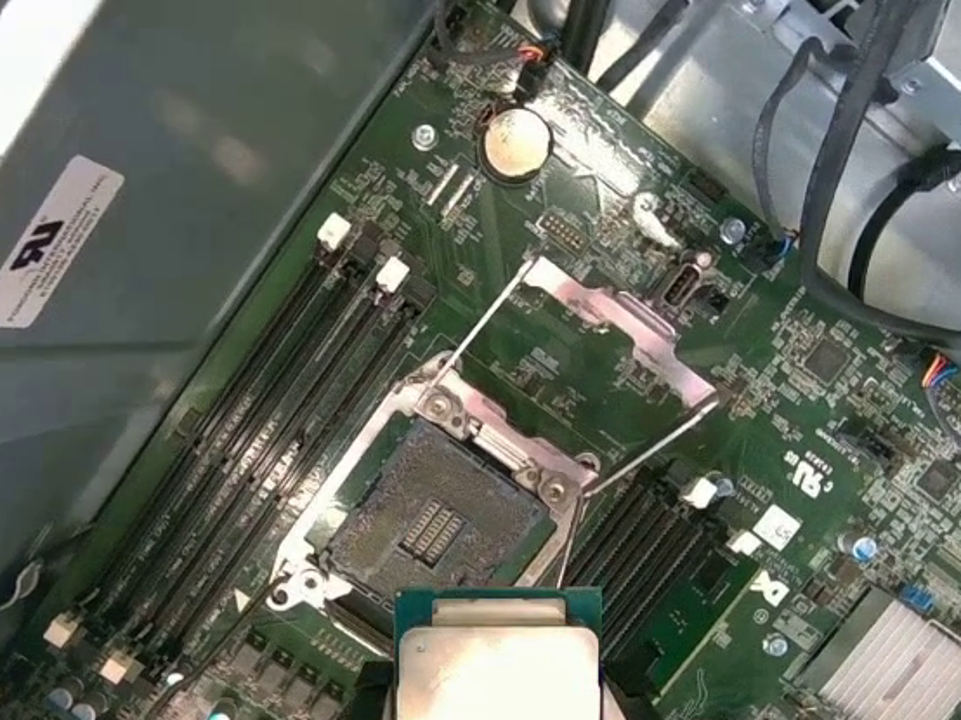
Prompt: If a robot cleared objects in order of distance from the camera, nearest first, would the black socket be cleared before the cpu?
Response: no

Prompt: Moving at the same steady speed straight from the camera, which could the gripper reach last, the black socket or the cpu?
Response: the black socket

